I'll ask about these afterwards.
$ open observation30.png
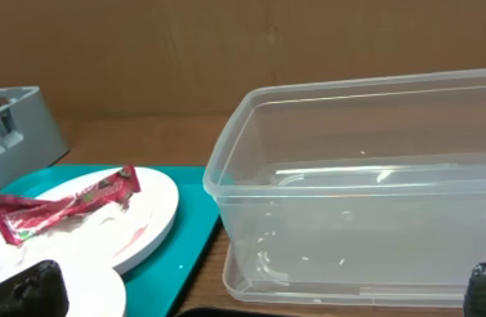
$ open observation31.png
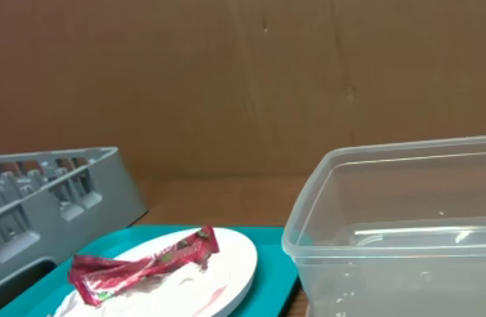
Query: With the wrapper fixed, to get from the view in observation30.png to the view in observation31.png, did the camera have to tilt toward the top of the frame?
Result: yes
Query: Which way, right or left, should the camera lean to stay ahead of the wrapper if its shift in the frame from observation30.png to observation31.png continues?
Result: right
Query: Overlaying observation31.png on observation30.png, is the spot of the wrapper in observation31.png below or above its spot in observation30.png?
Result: below
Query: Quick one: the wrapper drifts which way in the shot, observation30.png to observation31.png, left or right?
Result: right
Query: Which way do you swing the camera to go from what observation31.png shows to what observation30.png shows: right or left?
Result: right
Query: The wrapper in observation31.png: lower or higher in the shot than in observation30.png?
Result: lower
